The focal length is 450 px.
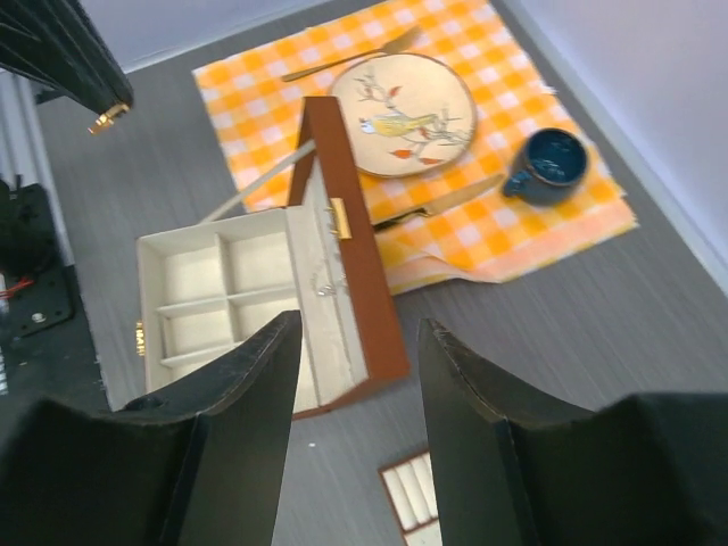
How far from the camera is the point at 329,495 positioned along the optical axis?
0.460 metres

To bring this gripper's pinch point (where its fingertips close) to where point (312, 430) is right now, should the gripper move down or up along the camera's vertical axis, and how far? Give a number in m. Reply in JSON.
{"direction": "down", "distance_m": 0.153}

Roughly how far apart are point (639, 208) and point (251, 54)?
574 millimetres

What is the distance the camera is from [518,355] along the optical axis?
1.654 ft

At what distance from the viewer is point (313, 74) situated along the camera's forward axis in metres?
0.634

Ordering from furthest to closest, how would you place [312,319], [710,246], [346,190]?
[710,246]
[312,319]
[346,190]

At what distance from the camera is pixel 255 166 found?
1.918 feet

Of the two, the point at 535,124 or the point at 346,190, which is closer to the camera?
the point at 346,190

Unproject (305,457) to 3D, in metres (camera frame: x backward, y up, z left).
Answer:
(-0.473, -0.197, 0.064)

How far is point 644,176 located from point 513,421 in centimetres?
63.7

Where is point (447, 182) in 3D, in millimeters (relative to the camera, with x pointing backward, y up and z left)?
(-572, 115, -105)

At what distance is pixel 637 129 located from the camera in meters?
0.582

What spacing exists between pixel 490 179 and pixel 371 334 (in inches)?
14.11

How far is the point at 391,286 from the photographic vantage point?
49.8cm

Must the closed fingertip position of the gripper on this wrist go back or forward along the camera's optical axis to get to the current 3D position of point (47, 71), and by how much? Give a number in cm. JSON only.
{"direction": "forward", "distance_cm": 5.1}

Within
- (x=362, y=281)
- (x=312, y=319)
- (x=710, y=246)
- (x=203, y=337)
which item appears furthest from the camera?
(x=710, y=246)

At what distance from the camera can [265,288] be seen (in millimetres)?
527

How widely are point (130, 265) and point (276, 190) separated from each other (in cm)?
20.4

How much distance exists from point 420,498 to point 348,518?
3.06 inches

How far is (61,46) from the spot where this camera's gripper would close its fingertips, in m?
0.173

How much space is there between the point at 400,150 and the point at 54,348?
48.3 cm

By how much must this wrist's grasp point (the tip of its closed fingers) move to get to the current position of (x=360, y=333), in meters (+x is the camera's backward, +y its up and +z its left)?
(-0.144, -0.022, 0.001)

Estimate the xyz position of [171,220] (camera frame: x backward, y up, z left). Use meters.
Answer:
(-0.568, 0.067, 0.249)

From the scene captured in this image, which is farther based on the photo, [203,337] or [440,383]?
[203,337]

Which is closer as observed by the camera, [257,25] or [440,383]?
[440,383]

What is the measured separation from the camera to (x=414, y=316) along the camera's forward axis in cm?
52.1

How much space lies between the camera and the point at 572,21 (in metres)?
0.610
